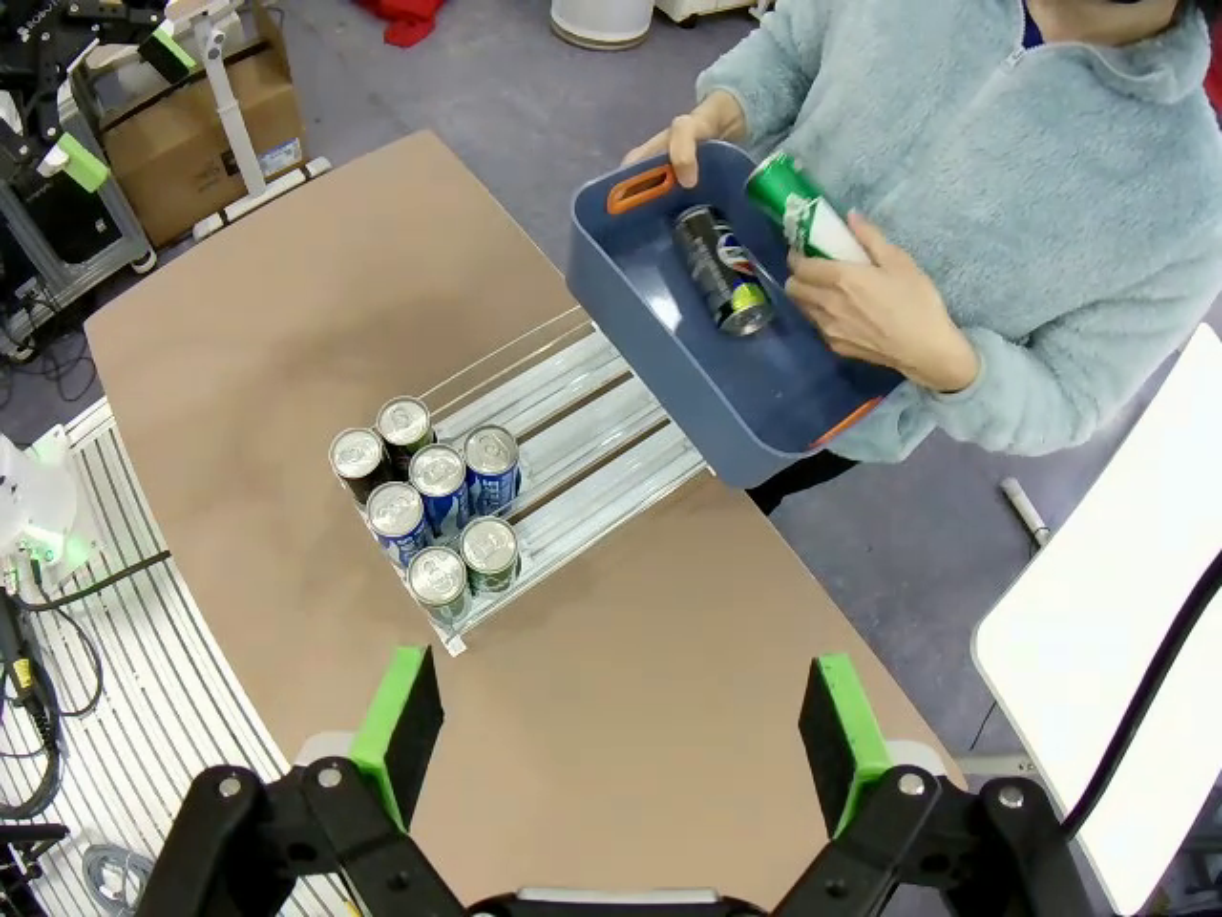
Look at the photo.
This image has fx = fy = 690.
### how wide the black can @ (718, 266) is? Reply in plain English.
Width-wise, the black can @ (718, 266) comes in at 52 mm.

